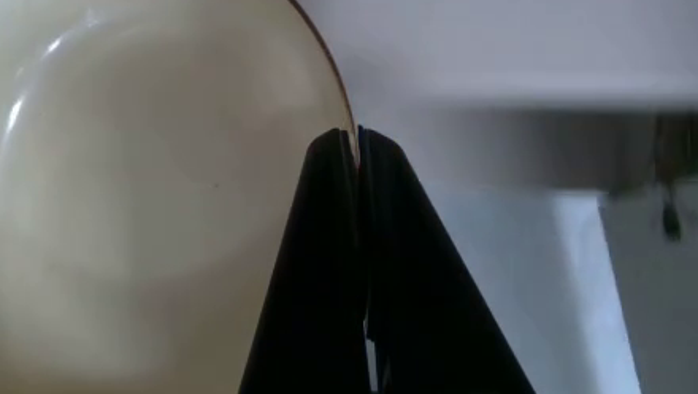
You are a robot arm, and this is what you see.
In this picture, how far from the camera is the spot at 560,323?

22.2in.

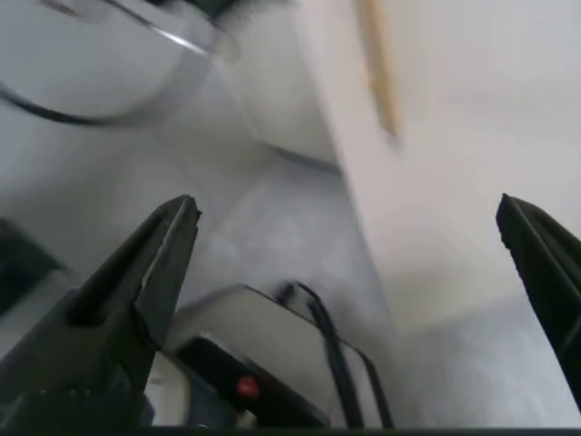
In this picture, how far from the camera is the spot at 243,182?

42.6in.

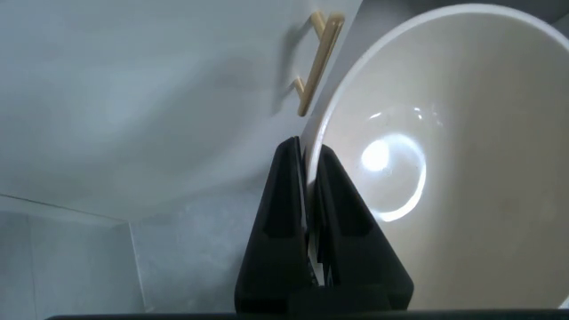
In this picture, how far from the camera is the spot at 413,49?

5.0in.

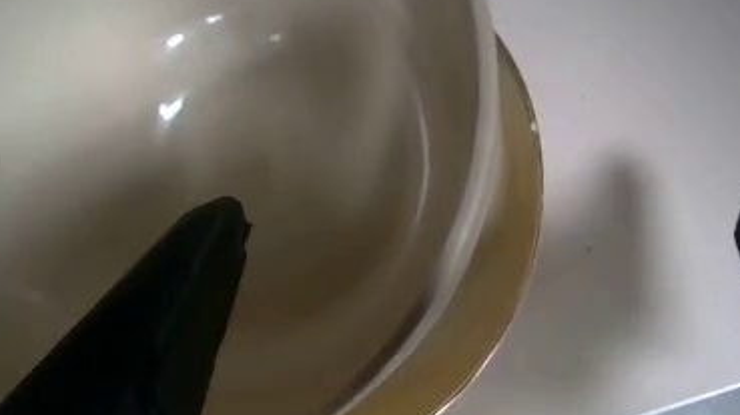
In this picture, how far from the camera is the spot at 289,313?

6.9in.

